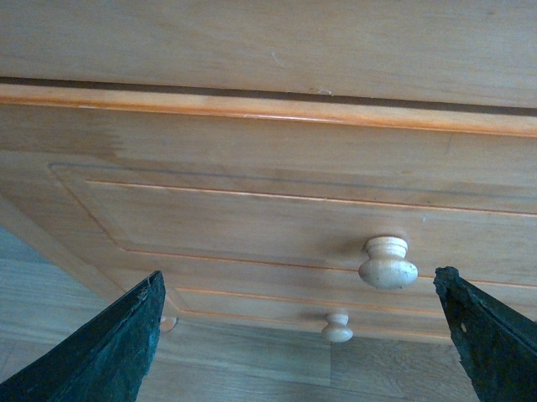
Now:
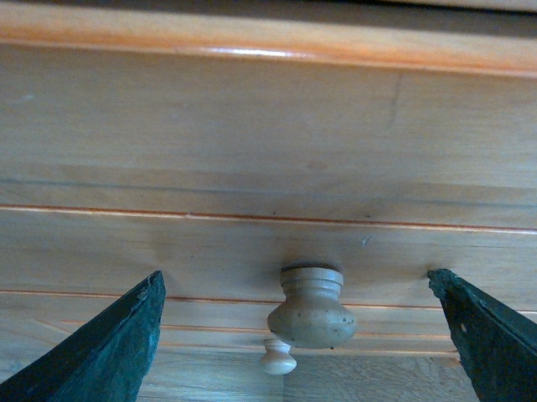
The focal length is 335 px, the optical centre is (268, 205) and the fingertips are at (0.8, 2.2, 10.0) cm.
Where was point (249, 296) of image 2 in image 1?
[335, 263]
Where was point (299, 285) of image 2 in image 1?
[380, 247]
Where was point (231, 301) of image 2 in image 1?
[320, 268]
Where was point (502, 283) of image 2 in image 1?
[515, 257]
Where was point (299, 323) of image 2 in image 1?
[382, 267]
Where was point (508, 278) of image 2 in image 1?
[519, 252]
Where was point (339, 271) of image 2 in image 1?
[405, 241]
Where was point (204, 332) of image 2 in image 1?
[283, 303]
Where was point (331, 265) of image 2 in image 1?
[401, 235]
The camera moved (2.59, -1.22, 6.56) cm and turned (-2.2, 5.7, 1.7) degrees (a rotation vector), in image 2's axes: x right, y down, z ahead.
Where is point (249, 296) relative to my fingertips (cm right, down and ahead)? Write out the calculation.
In image 1: (335, 263)
Lens distortion: small
With the camera's turn undone = (335, 263) rotated by (2.2, -5.7, -1.7) degrees = (302, 248)
Disparity in x = 302 − 249 = 53 px
Pixels from centre = 302 − 268 = 34 px
Depth = (focal length × move right − pixels from centre × move ahead) / disparity = (335 × 2.59 − 34 × 6.56) / 53 = (867.65 − 223.04) / 53 = 644.61 / 53 = 12.2 cm
Right of the camera = (x − centre x) × depth / focal length = (249 − 268) × 12.2 / 335 = -0.7 cm
Down from the camera = (y − centre y) × depth / focal length = (296 − 205) × 12.2 / 335 = 3.3 cm
Offset = (right, down, depth) − fingertips = (-0.7, 3.3, 12.2) − (0.8, 2.2, 10.0) = (-1.5, 1.1, 2.2) cm
Would closing now pinch that exact spot? no
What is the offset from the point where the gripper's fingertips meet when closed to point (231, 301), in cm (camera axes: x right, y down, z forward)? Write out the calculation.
In image 1: (320, 268)
Lens distortion: small
With the camera's turn undone = (320, 268) rotated by (2.2, -5.7, -1.7) degrees = (288, 253)
Disparity in x = 288 − 231 = 57 px
Pixels from centre = 288 − 268 = 20 px
Depth = (focal length × move right − pixels from centre × move ahead) / disparity = (335 × 2.59 − 20 × 6.56) / 57 = (867.65 − 131.2) / 57 = 736.45 / 57 = 12.9 cm
Right of the camera = (x − centre x) × depth / focal length = (231 − 268) × 12.9 / 335 = -1.4 cm
Down from the camera = (y − centre y) × depth / focal length = (301 − 205) × 12.9 / 335 = 3.7 cm
Offset = (right, down, depth) − fingertips = (-1.4, 3.7, 12.9) − (0.8, 2.2, 10.0) = (-2.2, 1.5, 2.9) cm
Would closing now pinch that exact spot? no
